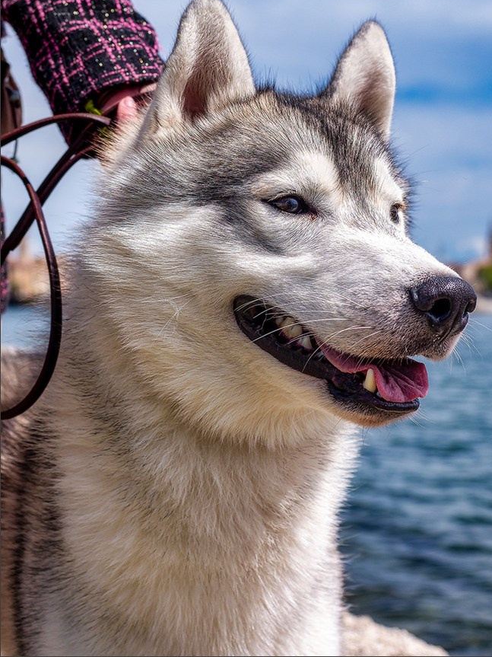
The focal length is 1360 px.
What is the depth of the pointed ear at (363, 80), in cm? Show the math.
Endpoints: (380, 24), (381, 136)
Real span ≈ 8.6 cm
Apparent span = √((381 − 380)² + (136 − 24)²) = 112 px
Depth = focal length × real span ÷ apparent span = 1360 × 8.6 ÷ 112 = 104.4 cm
